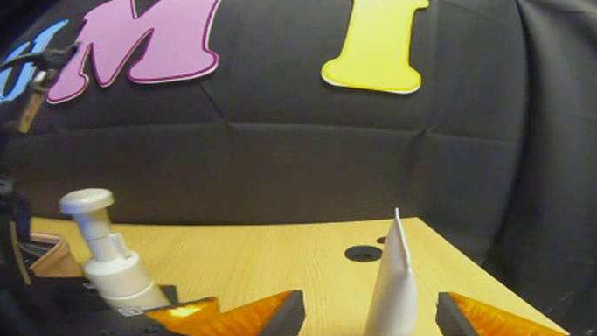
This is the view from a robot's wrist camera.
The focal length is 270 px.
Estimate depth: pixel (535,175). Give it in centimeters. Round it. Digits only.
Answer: 45
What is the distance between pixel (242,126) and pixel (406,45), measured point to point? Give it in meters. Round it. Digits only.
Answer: 0.33
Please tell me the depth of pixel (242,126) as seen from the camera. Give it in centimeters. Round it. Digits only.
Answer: 44
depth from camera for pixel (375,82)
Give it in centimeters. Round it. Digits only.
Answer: 43
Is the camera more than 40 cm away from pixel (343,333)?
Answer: No.
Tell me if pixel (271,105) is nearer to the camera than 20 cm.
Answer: No.
